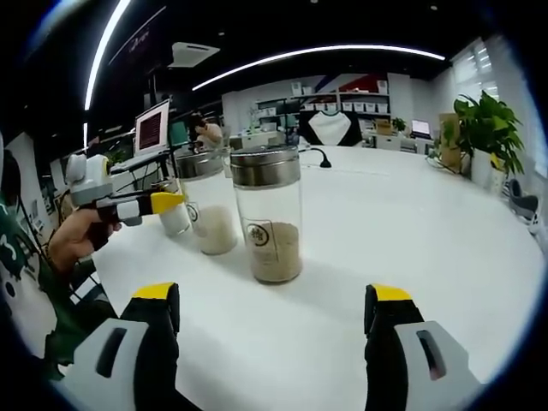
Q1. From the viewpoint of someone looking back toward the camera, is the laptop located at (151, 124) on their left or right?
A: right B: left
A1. A

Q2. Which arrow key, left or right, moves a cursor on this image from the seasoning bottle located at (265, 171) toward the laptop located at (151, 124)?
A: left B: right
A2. A

